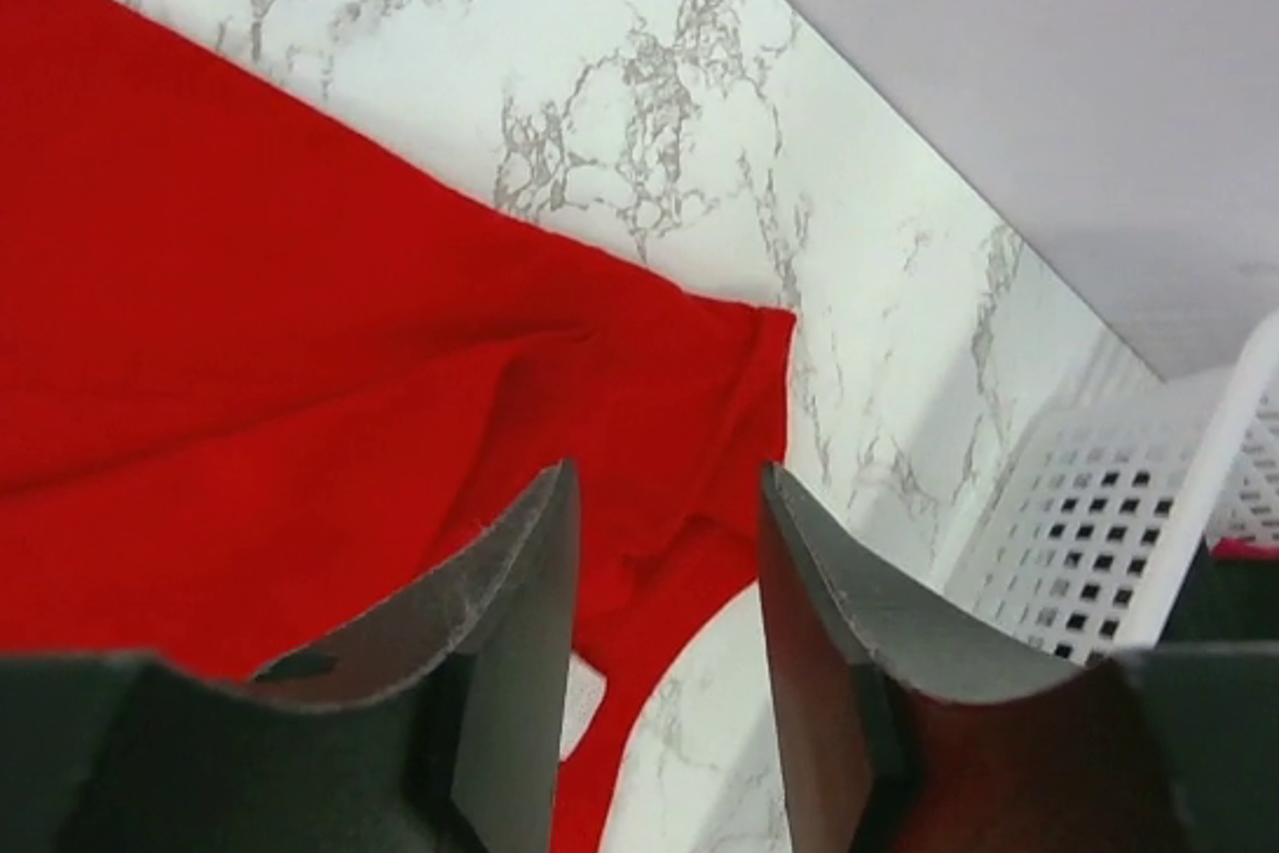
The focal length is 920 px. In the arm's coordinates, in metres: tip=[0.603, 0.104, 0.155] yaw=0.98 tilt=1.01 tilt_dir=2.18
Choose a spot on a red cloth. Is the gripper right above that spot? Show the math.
Red cloth: pixel (251, 369)
Going straight down, the gripper lands at: (450, 453)
Offset right in the image ~ -0.050 m
Offset up in the image ~ 0.023 m
Image right, in the arm's axes = (cos(yaw), sin(yaw)) = (cos(0.98), sin(0.98)) = (0.557, 0.830)
Image up, in the arm's axes = (-sin(yaw), cos(yaw)) = (-0.830, 0.557)
Move = offset right * image right + offset up * image up = -0.050 * (0.557, 0.830) + 0.023 * (-0.830, 0.557) = (-0.047, -0.029) m
Target = tip + move = (0.603, 0.104) + (-0.047, -0.029) = (0.556, 0.075) m
Length of the move = sqrt((-0.047)**2 + (-0.029)**2) = 0.055 m
Lined up (within 0.02 m)? 0.055 >= 0.02, so no
